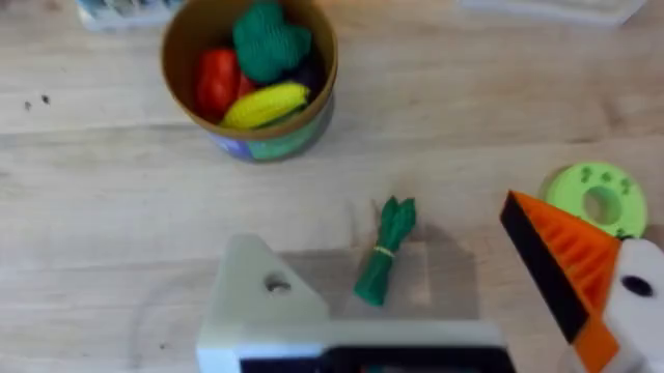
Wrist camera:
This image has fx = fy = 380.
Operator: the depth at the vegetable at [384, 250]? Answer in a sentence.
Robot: Measured from the camera, the vegetable at [384, 250] is 340 mm away.
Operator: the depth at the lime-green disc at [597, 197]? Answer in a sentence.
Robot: Measured from the camera, the lime-green disc at [597, 197] is 376 mm away.
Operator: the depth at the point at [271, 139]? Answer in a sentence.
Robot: Measured from the camera, the point at [271, 139] is 304 mm away.
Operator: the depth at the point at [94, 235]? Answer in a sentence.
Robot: Measured from the camera, the point at [94, 235] is 363 mm away.
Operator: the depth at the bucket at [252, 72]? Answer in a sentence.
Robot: Measured from the camera, the bucket at [252, 72] is 312 mm away.
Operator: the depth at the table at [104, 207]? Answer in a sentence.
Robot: Measured from the camera, the table at [104, 207] is 369 mm away.
